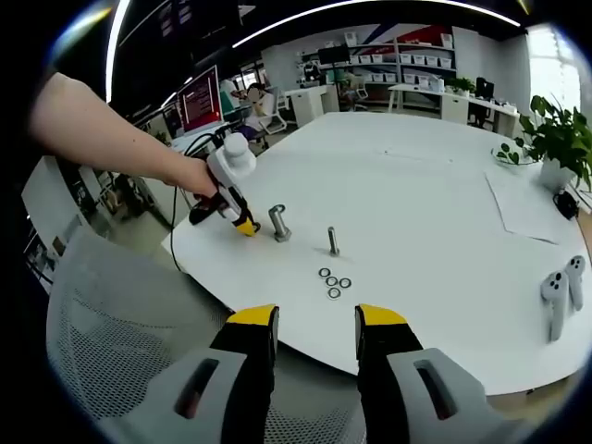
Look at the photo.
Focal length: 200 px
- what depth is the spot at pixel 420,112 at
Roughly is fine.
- About 3517 mm
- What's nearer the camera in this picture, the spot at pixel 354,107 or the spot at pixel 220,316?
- The spot at pixel 220,316
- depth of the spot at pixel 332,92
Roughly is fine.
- About 3396 mm
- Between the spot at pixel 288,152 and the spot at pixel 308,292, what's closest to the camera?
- The spot at pixel 308,292
